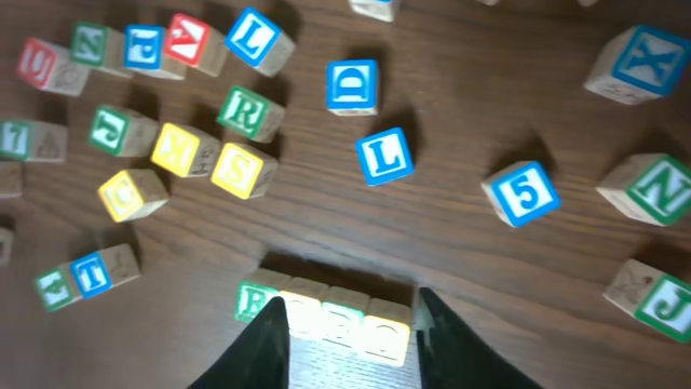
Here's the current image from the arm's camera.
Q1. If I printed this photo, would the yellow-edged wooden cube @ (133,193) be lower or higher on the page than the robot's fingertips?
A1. higher

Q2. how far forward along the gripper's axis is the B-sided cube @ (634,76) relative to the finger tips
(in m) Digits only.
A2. 0.127

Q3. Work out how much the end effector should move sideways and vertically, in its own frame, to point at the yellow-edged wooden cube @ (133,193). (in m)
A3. left 0.155 and down 0.037

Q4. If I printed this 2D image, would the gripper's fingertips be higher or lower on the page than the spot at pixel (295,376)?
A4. higher

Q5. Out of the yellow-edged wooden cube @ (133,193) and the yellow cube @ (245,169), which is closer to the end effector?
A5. yellow cube

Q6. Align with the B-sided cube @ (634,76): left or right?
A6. right

